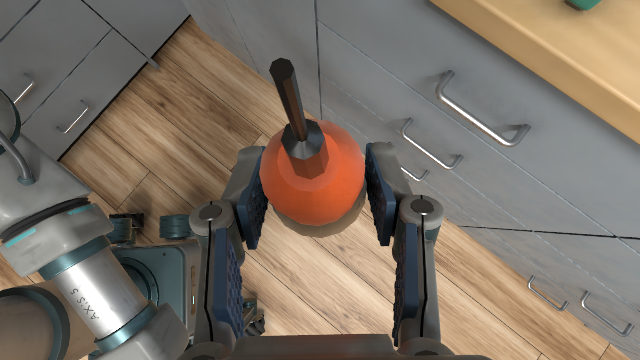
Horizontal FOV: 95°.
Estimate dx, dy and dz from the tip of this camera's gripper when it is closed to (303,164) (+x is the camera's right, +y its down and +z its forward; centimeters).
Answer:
(-0.2, -0.3, -7.9)

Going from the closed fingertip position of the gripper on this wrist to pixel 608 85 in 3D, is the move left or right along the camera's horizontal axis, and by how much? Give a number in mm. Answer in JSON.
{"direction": "right", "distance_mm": 250}

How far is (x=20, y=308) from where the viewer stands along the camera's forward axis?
1.455ft

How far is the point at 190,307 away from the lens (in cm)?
73.1

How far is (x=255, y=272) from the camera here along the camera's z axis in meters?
1.097

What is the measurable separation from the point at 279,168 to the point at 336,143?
0.016 meters

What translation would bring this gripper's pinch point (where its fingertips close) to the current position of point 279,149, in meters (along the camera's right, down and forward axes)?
(-0.009, -0.008, -0.063)

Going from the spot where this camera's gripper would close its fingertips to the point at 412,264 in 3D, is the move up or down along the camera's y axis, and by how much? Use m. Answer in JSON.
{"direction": "down", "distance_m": 0.024}

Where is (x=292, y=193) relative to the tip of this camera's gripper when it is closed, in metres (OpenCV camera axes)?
(-0.006, 0.003, -0.061)

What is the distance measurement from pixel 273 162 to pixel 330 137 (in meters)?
0.016

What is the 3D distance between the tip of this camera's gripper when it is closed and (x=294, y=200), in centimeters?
6.0

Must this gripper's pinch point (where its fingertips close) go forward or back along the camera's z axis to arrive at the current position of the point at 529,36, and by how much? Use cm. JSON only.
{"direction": "forward", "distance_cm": 12.6}

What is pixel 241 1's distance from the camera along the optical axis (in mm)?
656

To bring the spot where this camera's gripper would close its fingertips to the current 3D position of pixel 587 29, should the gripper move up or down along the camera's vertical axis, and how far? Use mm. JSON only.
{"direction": "up", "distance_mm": 133}

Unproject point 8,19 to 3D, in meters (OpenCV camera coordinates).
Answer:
(-0.757, -0.390, 0.712)

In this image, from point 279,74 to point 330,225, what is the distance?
0.094 m

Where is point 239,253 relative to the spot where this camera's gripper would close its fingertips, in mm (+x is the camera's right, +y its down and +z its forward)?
(-29, 28, -25)

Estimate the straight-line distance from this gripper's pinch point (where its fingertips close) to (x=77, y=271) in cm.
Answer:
26.3

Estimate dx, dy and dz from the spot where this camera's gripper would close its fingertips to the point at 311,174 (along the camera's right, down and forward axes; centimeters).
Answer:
(-0.1, -0.2, -6.9)

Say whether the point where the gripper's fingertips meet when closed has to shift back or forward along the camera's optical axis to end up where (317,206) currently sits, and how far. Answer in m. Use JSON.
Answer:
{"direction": "back", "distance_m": 0.058}
